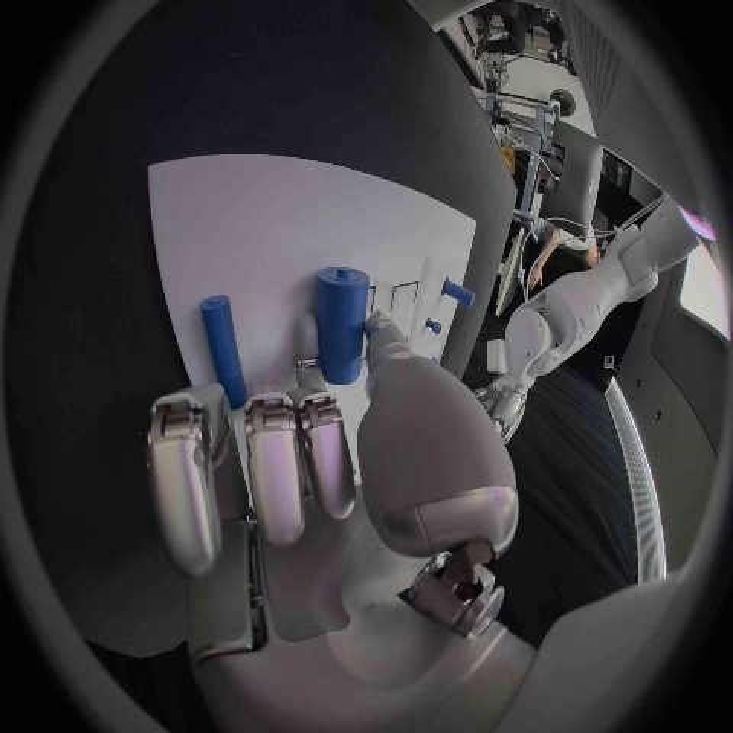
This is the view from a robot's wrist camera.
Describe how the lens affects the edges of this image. The edges are dark and rounded, with strong fisheye-style curving.
What's the depth of the slimmer blue rod near 223,348 in this frame? A rough figure will do. 85 mm
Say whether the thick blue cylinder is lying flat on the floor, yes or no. No, it is held between the robot's fingers.
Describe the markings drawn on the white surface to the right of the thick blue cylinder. Black rectangular outlines
Determine whether the surface at 431,332 or the peg near 341,324 is closer to the camera. The peg near 341,324
